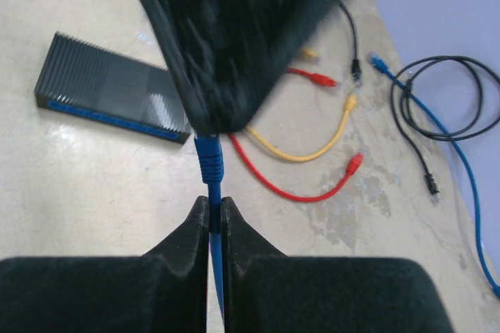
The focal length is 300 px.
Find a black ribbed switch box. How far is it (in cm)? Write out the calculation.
Pixel: (97, 86)
Edge pixels: (108, 123), (130, 59)
Size in the image = √((130 − 108)² + (123 − 59)²) = 68 px
True size ≈ 6.7 cm
Distance = focal length × true size / size in the image = 300 × 6.7 / 68 = 29.6 cm
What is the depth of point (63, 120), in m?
0.277
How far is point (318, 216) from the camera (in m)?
0.360
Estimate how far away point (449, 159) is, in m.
0.494
